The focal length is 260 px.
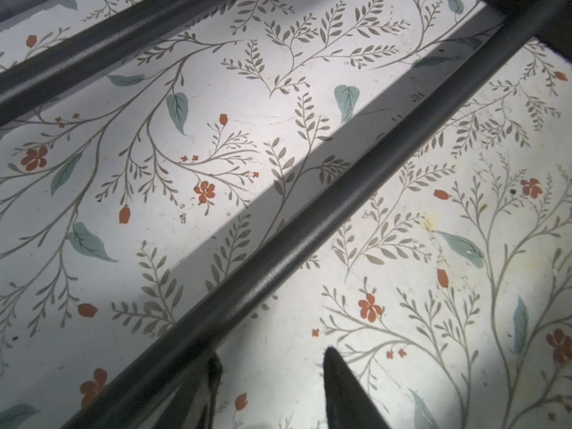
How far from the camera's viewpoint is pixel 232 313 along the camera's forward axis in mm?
106

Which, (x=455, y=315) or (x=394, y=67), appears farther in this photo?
(x=394, y=67)

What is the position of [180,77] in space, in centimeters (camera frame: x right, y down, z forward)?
(-7.6, -9.1, 18.0)

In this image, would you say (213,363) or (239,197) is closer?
(213,363)

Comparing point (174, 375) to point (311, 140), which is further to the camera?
point (311, 140)

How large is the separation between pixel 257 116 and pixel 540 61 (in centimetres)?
23.7

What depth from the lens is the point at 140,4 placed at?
0.506 feet

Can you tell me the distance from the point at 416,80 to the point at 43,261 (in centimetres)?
27.0

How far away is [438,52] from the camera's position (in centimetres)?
21.8

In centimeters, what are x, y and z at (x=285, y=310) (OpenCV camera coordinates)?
(-0.1, 4.9, 14.1)

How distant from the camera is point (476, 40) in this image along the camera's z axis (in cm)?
22.7

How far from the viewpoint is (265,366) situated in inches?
5.19

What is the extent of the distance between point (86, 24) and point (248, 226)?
0.195 meters

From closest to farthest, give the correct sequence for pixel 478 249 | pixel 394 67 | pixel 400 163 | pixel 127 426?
pixel 127 426 < pixel 400 163 < pixel 478 249 < pixel 394 67

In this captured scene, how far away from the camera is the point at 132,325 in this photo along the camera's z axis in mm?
129

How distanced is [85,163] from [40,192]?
0.095ft

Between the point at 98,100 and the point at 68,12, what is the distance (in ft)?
0.284

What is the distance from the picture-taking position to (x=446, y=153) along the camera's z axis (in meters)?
0.187

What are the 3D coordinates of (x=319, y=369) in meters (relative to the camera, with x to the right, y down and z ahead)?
(0.017, 0.074, 0.135)

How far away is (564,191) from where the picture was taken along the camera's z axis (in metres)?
0.188

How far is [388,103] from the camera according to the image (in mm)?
195

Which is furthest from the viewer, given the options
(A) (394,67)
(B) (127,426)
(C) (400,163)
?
(A) (394,67)

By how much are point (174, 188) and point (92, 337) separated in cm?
8.4
